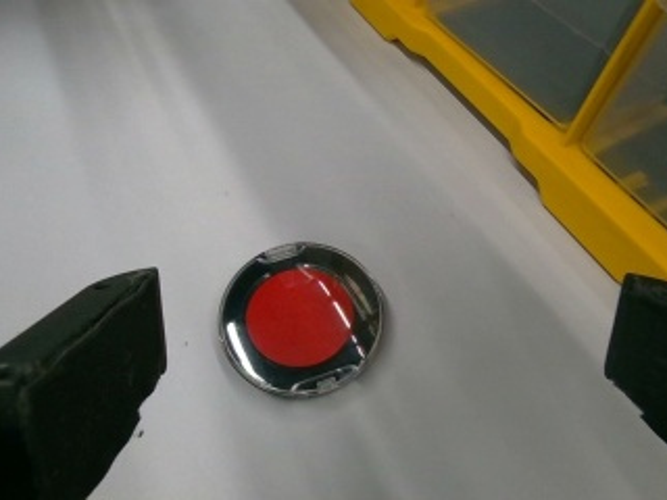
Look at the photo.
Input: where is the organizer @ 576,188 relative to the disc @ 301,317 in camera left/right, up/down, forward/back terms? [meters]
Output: 0.113 to the right, 0.051 up and 0.018 forward
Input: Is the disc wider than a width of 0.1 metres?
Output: No
